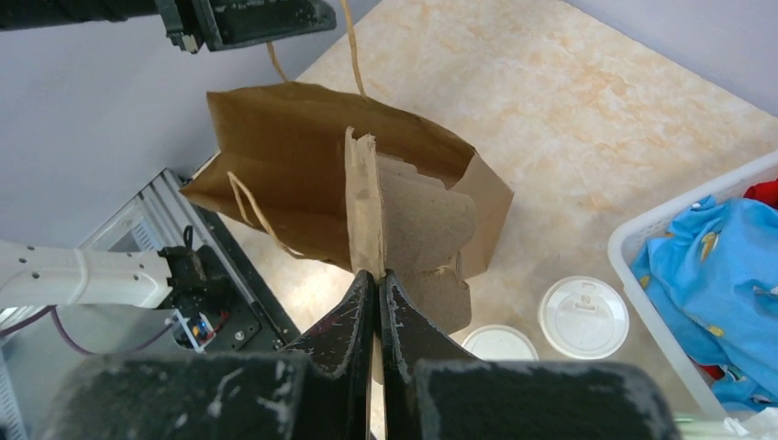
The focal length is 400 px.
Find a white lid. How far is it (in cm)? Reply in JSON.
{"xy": [582, 313], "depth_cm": 42.2}
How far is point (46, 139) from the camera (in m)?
0.623
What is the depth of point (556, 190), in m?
0.585
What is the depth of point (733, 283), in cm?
39.1
